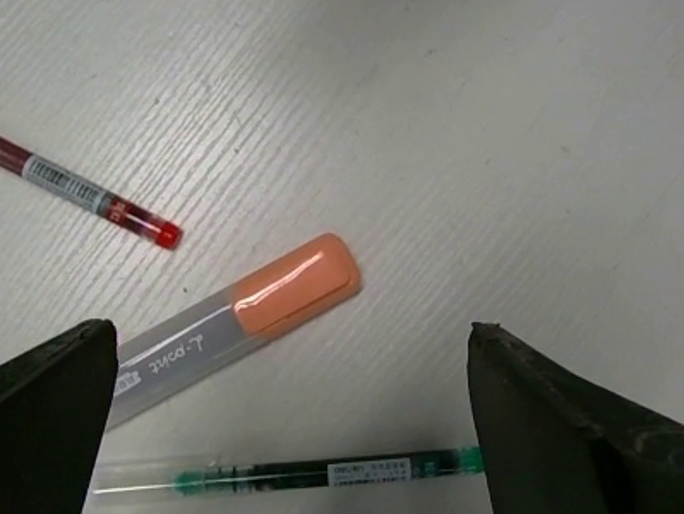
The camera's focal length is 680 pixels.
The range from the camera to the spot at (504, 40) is 10 inches.
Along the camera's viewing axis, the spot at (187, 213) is 10 inches out.
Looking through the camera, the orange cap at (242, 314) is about 9 inches away.
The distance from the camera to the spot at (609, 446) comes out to 3 inches.
